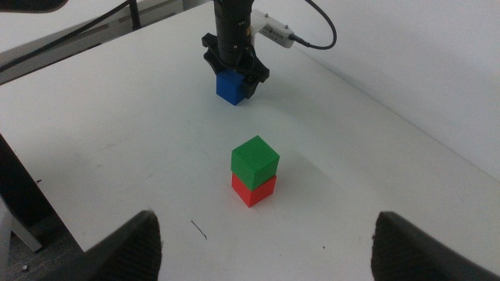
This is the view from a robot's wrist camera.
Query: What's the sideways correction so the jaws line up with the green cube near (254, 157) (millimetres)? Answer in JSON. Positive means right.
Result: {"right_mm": -2}
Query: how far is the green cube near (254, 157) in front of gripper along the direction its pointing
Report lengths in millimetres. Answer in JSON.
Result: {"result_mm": 357}
